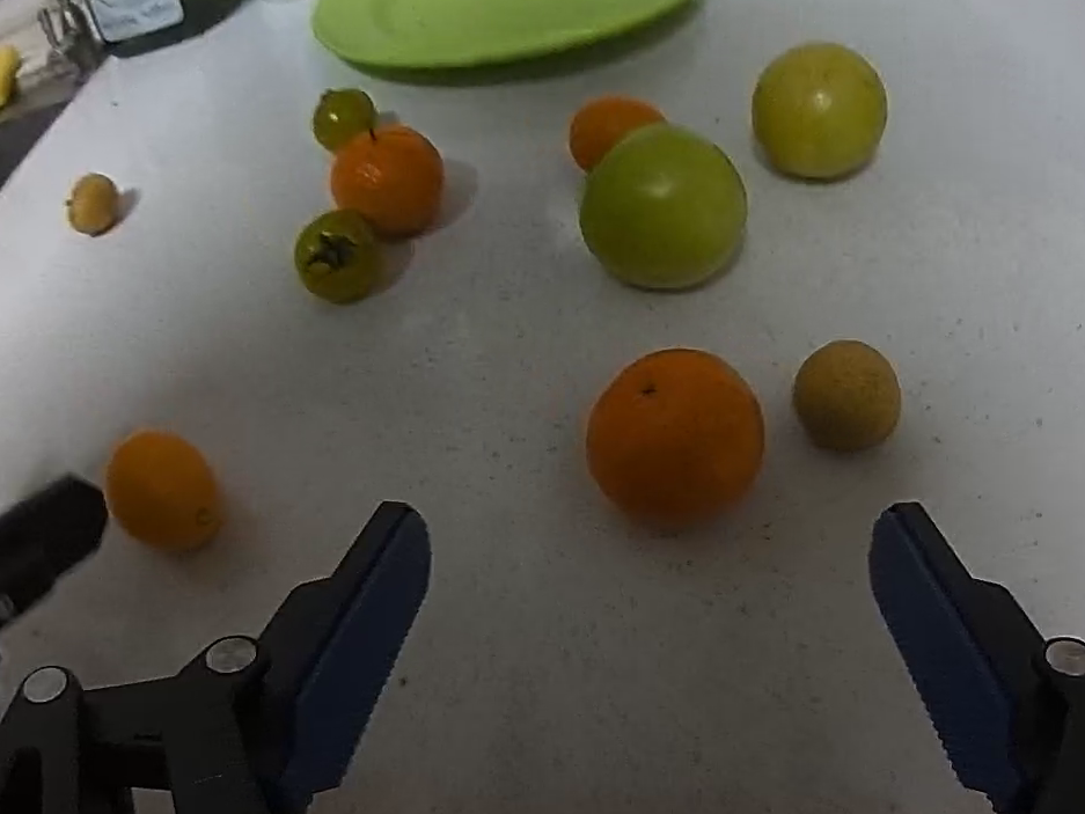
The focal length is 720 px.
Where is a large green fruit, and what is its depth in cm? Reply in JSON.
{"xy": [664, 207], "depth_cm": 19.6}
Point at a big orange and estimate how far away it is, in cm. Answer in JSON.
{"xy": [675, 439], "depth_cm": 15.3}
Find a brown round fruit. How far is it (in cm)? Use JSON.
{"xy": [849, 395], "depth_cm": 17.4}
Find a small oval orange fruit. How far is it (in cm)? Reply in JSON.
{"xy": [162, 488], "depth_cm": 15.1}
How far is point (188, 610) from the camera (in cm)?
15.4
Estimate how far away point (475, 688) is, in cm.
14.6
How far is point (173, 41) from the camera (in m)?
0.389
